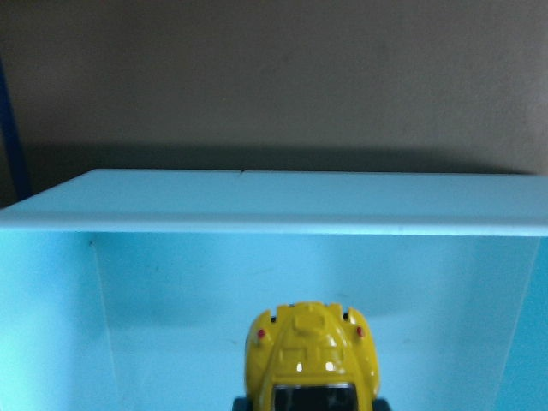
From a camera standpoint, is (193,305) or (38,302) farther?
(193,305)

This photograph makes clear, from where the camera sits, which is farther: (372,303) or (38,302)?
(372,303)

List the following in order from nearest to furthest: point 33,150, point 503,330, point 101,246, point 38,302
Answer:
point 38,302 < point 33,150 < point 101,246 < point 503,330

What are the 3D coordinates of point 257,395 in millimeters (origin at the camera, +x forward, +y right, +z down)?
(132, -6, 64)

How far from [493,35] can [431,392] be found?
25.9 cm

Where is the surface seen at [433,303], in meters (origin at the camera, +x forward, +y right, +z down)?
(0.283, 0.114, 0.071)

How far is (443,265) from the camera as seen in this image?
0.898ft

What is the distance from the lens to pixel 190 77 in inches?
9.05

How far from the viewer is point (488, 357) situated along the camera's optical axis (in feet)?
0.99

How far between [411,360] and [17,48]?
33.3 cm

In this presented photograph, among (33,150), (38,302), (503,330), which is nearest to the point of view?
(38,302)

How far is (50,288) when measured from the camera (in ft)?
0.72

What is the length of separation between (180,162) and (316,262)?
112 mm

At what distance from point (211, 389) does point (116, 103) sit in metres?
0.22

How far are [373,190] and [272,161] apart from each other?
0.07m

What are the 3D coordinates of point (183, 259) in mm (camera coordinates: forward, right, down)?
(267, -62, 37)

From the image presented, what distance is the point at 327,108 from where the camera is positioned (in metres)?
0.24

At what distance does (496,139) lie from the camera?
246 millimetres

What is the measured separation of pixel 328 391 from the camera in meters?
0.12

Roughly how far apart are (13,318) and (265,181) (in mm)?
144

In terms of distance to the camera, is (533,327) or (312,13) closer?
(312,13)

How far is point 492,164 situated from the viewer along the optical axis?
0.823ft

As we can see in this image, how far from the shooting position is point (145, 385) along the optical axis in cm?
30.2
